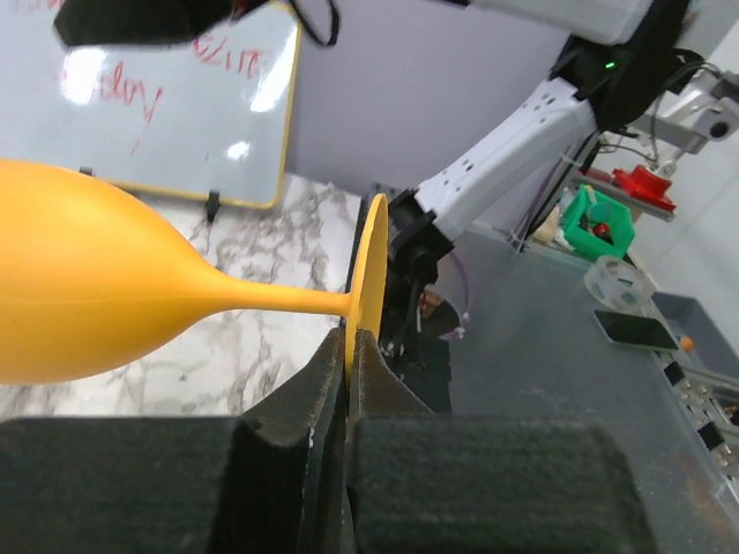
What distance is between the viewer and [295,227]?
670mm

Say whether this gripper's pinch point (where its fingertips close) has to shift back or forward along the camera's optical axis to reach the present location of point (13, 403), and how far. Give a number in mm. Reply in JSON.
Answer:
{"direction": "forward", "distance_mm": 211}

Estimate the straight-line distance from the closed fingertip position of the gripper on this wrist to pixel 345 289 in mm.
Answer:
459

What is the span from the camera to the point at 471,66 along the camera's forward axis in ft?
2.300

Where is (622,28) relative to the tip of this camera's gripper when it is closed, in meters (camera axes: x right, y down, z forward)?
(0.226, -0.242, 0.244)

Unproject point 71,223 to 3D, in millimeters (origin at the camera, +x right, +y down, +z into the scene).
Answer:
(-90, -18, 134)

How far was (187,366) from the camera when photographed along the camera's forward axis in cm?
43.9

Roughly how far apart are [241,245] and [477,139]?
44.2cm

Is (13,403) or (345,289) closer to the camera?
(13,403)

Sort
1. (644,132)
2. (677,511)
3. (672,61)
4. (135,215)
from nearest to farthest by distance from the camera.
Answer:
(135,215) < (672,61) < (677,511) < (644,132)

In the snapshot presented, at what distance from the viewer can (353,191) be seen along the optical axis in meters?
0.854

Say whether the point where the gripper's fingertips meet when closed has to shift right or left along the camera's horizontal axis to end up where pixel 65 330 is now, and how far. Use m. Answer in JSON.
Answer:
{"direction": "left", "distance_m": 0.085}

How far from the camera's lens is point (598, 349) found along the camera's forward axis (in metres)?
0.702

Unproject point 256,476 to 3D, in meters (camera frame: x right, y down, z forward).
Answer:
(-0.011, 0.019, 0.043)

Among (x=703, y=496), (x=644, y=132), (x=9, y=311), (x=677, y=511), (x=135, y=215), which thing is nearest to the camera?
(x=9, y=311)

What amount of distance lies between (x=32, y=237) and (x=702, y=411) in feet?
2.693

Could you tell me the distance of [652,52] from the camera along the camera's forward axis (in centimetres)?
40.5

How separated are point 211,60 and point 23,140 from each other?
244 millimetres

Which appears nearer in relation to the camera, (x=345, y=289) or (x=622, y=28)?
(x=622, y=28)

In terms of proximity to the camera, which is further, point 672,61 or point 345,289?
point 345,289

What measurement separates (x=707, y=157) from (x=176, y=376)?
3.219 meters

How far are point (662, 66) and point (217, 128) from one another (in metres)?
0.515

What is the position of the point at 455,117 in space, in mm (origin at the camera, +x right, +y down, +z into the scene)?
(138, -277, 755)

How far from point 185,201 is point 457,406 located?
1.485ft

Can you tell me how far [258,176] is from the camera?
631 mm

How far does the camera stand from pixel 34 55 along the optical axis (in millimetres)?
522

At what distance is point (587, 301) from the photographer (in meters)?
0.797
